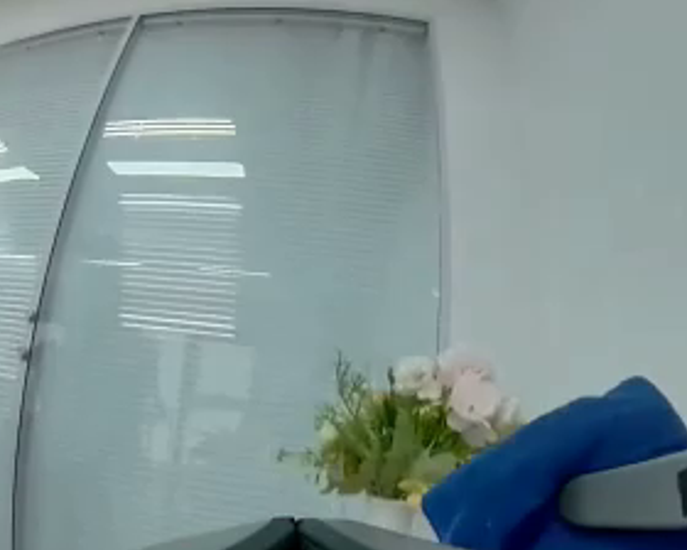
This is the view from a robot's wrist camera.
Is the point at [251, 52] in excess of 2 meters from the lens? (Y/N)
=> N
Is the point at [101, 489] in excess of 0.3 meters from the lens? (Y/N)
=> Y
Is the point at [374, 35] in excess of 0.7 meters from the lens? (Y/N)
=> Y
